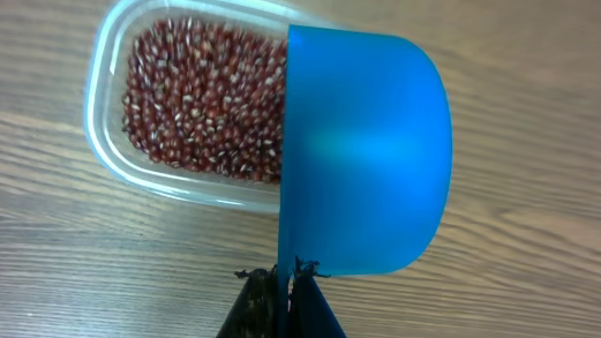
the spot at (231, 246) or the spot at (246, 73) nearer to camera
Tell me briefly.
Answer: Closer: the spot at (246, 73)
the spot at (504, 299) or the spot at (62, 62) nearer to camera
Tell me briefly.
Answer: Closer: the spot at (62, 62)
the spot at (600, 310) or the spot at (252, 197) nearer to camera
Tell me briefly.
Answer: Closer: the spot at (252, 197)
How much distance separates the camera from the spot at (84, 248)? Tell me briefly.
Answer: 10.6 inches from the camera.
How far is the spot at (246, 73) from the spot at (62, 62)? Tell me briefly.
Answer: About 5.2 inches apart.
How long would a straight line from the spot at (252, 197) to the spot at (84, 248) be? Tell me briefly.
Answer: My estimate is 5.6 inches.
